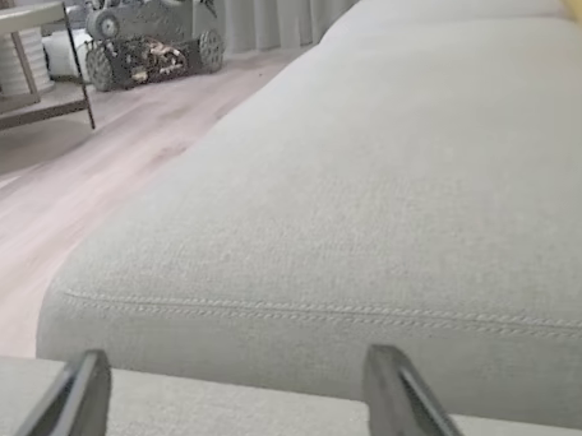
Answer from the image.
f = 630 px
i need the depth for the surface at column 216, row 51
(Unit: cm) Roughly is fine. Looks like 334 cm.
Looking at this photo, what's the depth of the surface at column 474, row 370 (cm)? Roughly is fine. Estimated at 41 cm.
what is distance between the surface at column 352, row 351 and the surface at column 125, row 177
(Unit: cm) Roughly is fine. They're about 155 cm apart.
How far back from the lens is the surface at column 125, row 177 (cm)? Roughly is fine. 187 cm from the camera.
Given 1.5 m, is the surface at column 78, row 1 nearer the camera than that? No
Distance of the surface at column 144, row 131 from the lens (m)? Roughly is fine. Roughly 2.38 m from the viewpoint.
